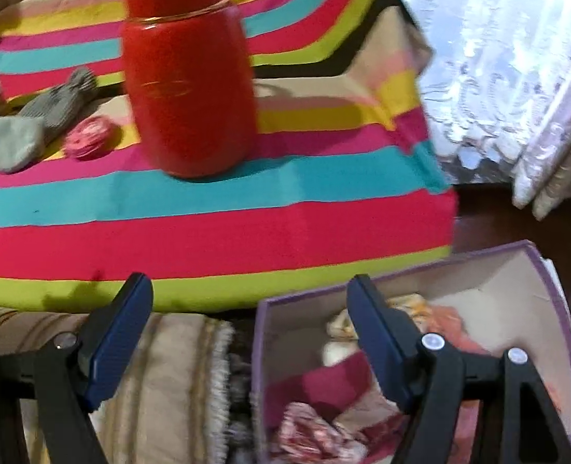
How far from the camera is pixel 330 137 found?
14.06 inches

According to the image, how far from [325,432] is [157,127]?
294mm

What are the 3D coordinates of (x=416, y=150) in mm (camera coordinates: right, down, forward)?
(151, -88, 334)

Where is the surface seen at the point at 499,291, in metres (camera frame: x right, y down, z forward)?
(0.266, 0.081, 0.329)

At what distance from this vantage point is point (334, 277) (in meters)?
0.267

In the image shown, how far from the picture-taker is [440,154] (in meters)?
0.977

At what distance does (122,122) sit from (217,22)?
0.750 ft

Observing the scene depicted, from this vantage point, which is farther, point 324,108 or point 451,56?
point 451,56

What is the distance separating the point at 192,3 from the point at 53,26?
56.0 centimetres

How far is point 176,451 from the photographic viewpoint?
14.2 centimetres

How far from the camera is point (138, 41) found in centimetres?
19.8

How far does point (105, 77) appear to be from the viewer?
1.427ft

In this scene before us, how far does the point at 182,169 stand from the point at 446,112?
88.2 centimetres

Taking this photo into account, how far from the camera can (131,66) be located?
21.6cm

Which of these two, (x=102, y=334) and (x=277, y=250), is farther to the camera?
(x=277, y=250)

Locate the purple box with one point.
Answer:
(557, 335)

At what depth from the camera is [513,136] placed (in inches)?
37.37

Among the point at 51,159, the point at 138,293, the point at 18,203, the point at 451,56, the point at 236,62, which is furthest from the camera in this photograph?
the point at 451,56
